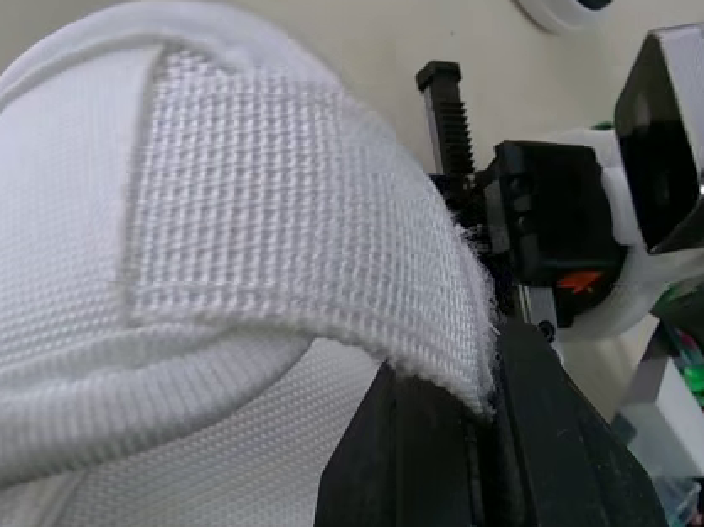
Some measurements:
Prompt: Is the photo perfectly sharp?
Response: No, it looks somewhat soft and blurry, especially in the background.

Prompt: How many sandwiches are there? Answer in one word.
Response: Zero

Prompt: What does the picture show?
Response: A close-up of white woven fabric by black gripper jaws, with a black clamp-like tool and other objects on a pale surface behind.

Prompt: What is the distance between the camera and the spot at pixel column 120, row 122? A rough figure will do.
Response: 74 mm

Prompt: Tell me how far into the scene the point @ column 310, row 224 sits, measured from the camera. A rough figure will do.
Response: 64 mm

